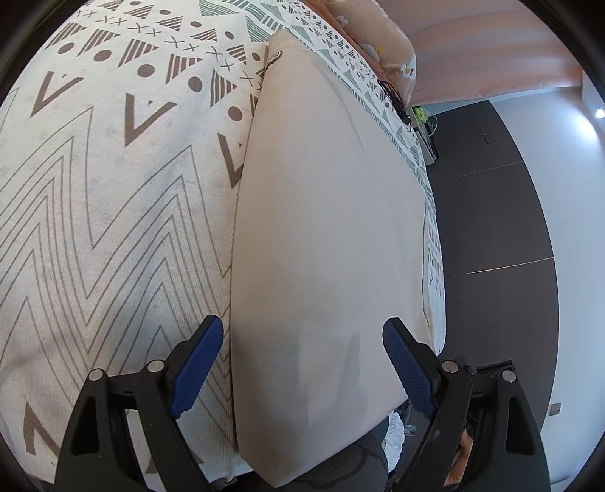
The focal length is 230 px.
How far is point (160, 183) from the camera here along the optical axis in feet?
0.363

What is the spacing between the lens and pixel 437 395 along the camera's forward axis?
0.199ft

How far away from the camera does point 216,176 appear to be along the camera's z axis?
141 millimetres

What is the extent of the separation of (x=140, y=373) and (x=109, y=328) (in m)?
0.039

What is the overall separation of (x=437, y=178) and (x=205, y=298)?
1.778 meters

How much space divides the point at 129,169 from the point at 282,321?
0.409 ft

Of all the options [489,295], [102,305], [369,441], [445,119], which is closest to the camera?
[102,305]

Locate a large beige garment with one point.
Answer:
(329,235)

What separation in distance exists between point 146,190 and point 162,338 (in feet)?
0.264

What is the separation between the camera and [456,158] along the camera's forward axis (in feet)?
4.369

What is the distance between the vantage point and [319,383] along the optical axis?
14.0cm

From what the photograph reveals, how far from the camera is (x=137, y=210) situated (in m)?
0.100

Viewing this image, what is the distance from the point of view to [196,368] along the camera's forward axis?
0.080 meters

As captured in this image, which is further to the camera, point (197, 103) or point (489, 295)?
point (489, 295)

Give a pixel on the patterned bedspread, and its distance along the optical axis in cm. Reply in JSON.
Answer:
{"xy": [106, 197], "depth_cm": 8.5}

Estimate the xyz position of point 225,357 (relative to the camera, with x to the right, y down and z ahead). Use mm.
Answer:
(-47, 63, 132)

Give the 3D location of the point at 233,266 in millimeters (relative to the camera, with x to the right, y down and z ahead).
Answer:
(-43, 6, 145)

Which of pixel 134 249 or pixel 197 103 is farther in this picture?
pixel 197 103

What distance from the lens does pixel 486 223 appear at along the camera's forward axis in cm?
117.5
